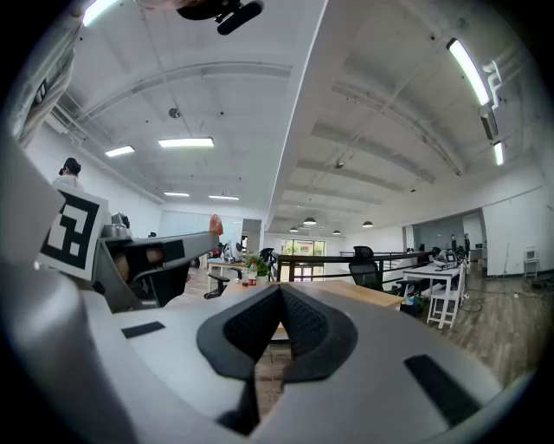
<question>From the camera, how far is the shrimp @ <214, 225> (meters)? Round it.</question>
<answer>0.17 m</answer>
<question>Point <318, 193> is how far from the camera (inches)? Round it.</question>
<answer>208 in</answer>
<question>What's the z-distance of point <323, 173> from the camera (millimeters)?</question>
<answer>4208 mm</answer>
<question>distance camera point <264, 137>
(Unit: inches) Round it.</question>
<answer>114 in</answer>
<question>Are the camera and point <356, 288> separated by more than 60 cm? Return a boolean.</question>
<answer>true</answer>
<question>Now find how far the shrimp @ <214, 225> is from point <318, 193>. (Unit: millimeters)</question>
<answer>5522 mm</answer>
